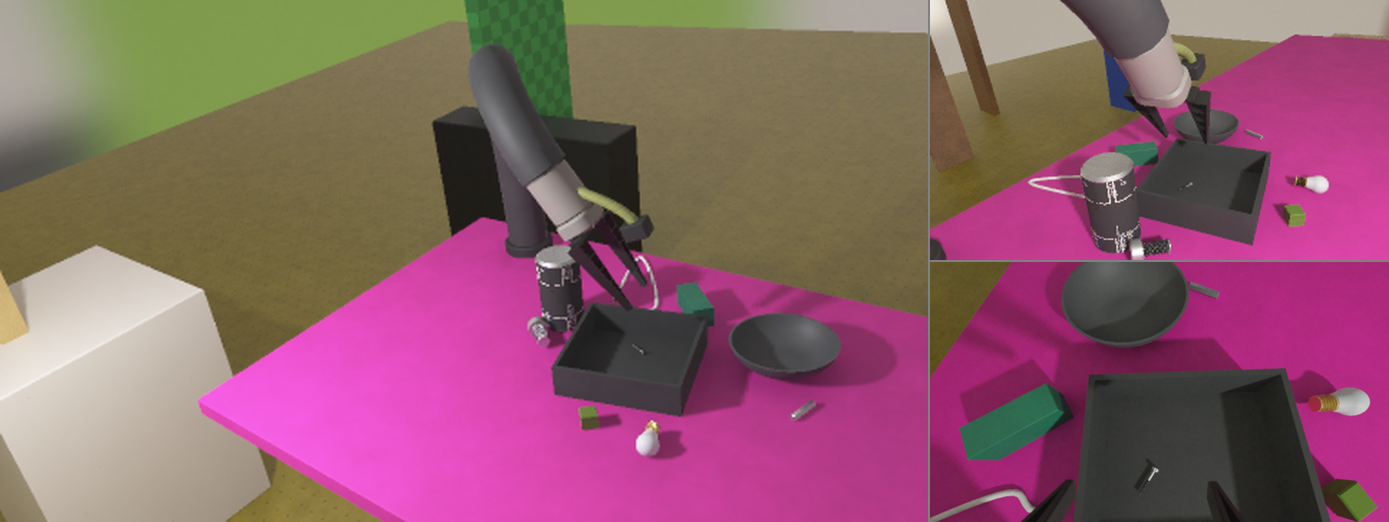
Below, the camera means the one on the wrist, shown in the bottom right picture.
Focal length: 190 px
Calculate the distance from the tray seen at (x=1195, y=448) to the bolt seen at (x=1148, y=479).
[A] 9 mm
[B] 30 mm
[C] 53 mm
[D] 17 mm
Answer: [C]
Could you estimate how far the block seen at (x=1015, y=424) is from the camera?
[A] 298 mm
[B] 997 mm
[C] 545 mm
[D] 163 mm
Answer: [D]
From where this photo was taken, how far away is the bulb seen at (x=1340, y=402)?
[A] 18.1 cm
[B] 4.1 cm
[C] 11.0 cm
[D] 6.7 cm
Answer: [A]
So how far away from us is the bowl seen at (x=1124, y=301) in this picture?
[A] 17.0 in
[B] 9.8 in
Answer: [B]
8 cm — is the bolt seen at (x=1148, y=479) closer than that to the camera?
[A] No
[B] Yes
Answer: [A]
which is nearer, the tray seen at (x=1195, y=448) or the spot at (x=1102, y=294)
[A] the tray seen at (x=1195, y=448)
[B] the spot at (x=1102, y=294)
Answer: [A]
